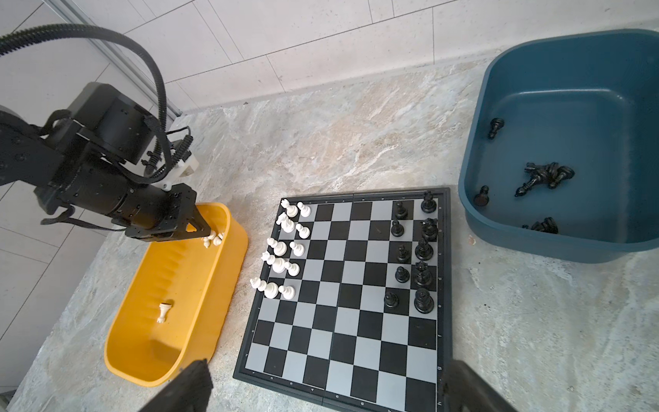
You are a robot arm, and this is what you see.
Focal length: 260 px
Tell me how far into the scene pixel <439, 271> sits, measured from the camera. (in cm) Approximately 28.7 centimetres.
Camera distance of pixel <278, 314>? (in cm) Approximately 33.1 centimetres.
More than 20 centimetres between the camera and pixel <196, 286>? Yes.
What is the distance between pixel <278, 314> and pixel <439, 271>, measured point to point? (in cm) Approximately 20.5 centimetres.
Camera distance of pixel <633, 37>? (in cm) Approximately 29.4 centimetres.
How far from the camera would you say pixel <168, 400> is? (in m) Approximately 0.069 metres.
